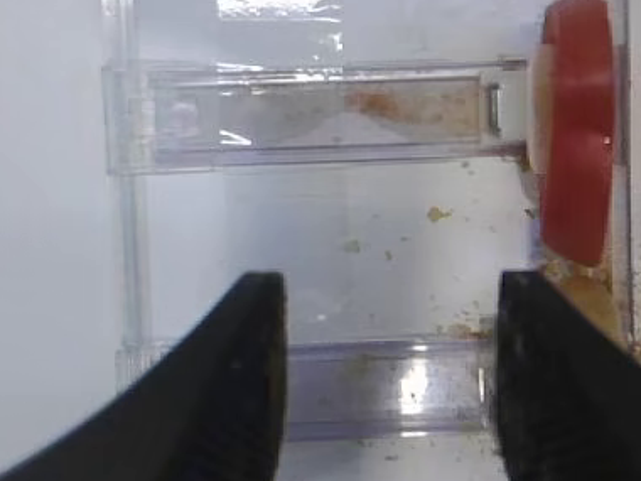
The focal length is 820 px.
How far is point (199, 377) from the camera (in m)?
0.086
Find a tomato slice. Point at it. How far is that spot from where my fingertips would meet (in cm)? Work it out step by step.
Where the fingertips would meet: at (394, 330), depth ≈ 12.1 cm
Tomato slice: at (577, 31), depth ≈ 23.3 cm
Forward = object depth - fingertip depth = 23.3 - 12.1 = 11.2 cm
Right of the fingertips ≈ 5.3 cm
Down from the fingertips ≈ -5.8 cm
Total distance = √(forward² + right² + down²) = √(11.2² + 5.3² + (-5.8)²) = 13.7 cm
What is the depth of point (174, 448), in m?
0.072
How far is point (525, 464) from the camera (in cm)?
10.6
